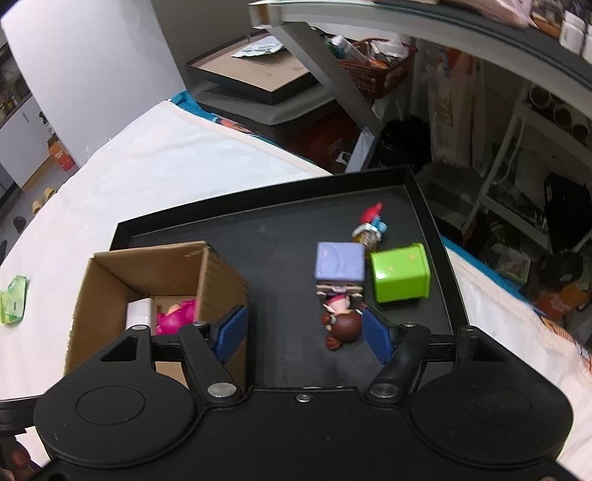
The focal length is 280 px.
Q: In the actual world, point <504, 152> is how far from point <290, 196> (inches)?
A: ~17.2 in.
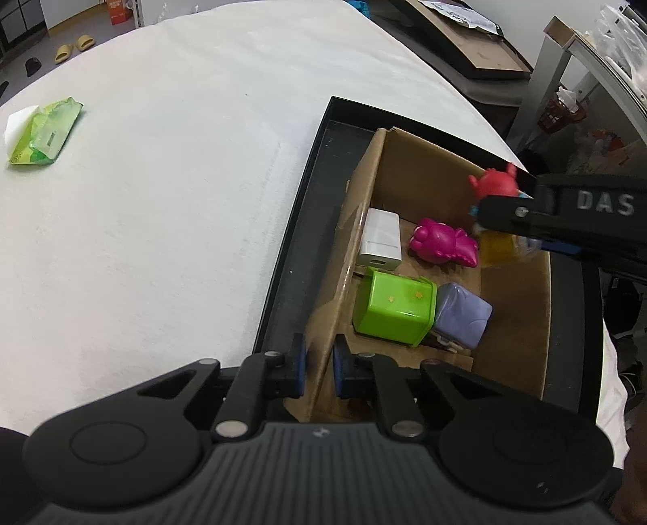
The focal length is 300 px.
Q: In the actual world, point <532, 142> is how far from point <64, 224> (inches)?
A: ~36.9 in.
